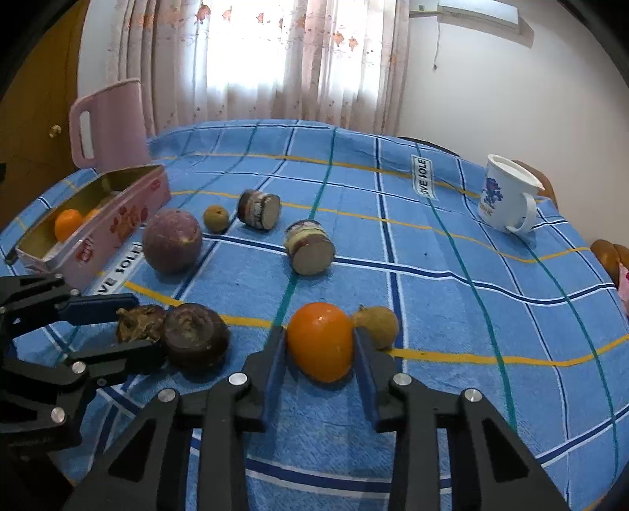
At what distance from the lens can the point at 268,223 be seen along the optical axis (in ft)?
0.698

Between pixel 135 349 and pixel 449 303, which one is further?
pixel 449 303

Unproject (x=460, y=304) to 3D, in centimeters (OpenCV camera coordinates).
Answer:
(11.0, 2.6, 16.0)

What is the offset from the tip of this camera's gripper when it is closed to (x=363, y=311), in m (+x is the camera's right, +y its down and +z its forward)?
(0.024, -0.014, 0.001)

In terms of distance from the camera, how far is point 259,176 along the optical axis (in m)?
0.316

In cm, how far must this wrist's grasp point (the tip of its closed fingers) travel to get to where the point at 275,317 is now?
3.3

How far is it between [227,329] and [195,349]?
0.076 ft

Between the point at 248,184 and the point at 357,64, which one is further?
the point at 357,64

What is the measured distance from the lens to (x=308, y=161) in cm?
37.0

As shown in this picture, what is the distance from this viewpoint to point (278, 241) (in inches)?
8.16

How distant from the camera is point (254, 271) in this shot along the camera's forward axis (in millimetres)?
177

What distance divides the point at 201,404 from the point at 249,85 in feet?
4.627

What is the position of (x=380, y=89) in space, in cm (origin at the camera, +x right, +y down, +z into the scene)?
(54.9, -156.7, 160.5)

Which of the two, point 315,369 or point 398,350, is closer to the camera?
point 315,369

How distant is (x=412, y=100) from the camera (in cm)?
184.3

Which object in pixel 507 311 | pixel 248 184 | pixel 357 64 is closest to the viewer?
pixel 507 311

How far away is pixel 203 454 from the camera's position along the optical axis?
0.043 metres

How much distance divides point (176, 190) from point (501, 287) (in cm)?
40.3

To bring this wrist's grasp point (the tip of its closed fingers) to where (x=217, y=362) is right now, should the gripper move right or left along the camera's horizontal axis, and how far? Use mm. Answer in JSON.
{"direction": "left", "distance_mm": 56}

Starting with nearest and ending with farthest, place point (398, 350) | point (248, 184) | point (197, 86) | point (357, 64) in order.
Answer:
point (398, 350)
point (248, 184)
point (197, 86)
point (357, 64)

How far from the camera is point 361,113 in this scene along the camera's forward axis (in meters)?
1.702

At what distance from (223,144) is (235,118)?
2.977 feet

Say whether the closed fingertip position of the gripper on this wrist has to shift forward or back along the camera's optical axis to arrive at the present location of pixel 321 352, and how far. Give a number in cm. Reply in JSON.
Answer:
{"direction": "back", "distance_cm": 2.3}

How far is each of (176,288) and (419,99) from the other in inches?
103.48

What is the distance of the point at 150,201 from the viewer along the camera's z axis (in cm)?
22.7

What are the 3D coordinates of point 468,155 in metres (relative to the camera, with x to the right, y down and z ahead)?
(1.447, -1.108, 1.784)

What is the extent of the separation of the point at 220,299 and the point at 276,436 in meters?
0.096
